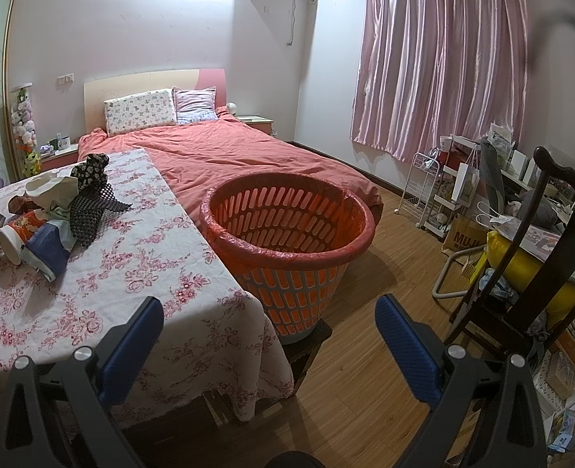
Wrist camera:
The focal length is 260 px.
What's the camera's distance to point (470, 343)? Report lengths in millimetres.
961
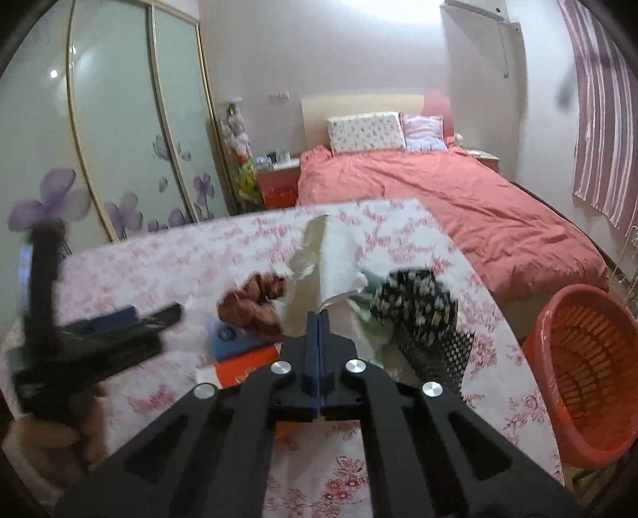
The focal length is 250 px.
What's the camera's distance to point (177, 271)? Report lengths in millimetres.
364
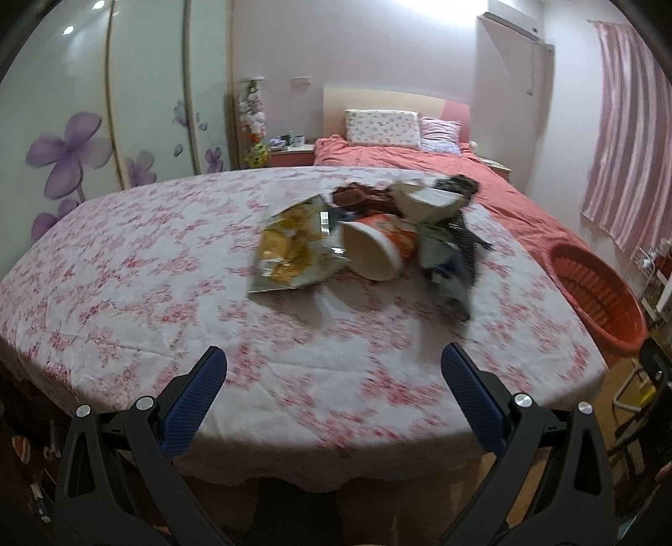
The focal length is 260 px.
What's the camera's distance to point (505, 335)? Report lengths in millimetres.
186
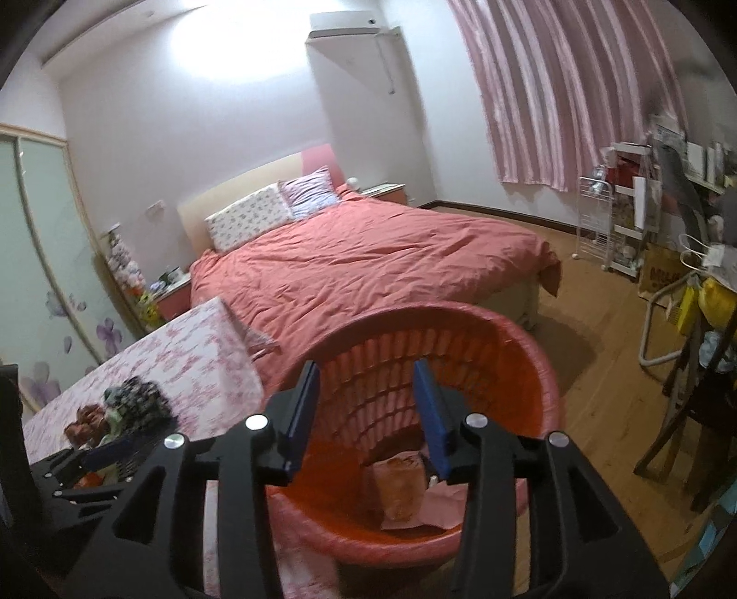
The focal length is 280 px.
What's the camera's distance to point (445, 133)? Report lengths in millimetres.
2496
